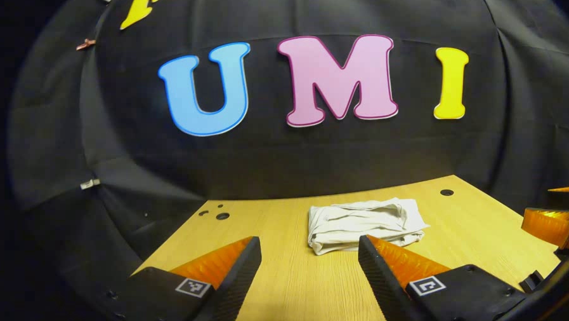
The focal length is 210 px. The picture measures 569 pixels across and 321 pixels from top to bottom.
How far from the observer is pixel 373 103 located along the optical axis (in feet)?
1.796

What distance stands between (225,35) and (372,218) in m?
0.752

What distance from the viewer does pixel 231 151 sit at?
66.5 centimetres

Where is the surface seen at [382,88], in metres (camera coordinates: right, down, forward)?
(0.293, -0.247, 0.524)

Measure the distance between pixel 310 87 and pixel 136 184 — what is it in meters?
0.835

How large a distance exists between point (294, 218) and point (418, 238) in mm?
386

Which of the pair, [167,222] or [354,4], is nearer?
[354,4]

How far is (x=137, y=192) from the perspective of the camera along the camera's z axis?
72.5 cm

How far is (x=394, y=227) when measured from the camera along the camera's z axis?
0.455 meters

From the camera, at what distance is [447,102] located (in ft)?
1.693

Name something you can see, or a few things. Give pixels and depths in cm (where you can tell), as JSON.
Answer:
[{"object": "table", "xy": [295, 308]}, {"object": "folded trousers", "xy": [365, 224], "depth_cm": 49.3}]

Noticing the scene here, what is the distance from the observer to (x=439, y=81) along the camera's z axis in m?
0.491

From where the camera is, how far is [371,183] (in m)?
0.689

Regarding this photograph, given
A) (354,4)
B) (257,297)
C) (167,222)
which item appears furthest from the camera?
(167,222)

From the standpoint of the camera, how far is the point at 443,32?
405 millimetres

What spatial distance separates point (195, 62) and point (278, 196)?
605mm

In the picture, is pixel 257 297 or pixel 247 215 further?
pixel 247 215

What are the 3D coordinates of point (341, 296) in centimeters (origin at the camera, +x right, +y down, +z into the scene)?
(10.2, 31.5, 31.2)
